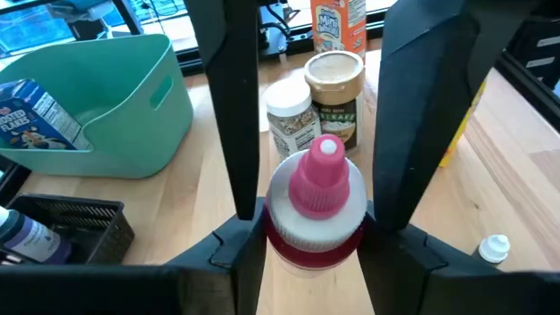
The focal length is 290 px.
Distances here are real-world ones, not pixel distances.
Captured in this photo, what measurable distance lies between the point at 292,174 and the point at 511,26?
0.195 ft

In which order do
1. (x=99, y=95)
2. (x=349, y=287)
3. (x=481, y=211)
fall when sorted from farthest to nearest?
(x=99, y=95) → (x=481, y=211) → (x=349, y=287)

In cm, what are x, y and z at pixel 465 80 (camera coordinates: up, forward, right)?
(1.7, 6.5, 4.2)

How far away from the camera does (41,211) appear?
0.344 m

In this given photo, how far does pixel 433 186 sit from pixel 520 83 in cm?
21.4

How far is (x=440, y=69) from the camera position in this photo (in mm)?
63

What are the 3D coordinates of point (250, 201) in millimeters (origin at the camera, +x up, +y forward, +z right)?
(-11, 71, -7)

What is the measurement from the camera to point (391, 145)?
7.7 cm

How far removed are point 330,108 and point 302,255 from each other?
0.744 ft

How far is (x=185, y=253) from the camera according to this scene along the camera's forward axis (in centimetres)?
6.5

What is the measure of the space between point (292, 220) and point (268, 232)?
0.058 ft

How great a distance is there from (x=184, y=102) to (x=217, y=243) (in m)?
0.387

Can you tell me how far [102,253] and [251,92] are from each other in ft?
0.961

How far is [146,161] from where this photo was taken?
369 millimetres

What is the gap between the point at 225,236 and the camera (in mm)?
72

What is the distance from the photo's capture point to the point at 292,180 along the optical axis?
2.89 inches

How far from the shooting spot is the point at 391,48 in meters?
0.088

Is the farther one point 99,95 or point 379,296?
point 99,95

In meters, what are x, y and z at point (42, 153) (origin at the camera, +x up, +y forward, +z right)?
(0.005, 0.357, -0.295)

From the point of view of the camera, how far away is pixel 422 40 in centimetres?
7.2

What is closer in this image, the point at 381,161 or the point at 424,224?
the point at 381,161

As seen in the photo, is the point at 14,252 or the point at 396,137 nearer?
the point at 396,137

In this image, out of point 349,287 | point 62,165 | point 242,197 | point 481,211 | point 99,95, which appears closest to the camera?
point 242,197
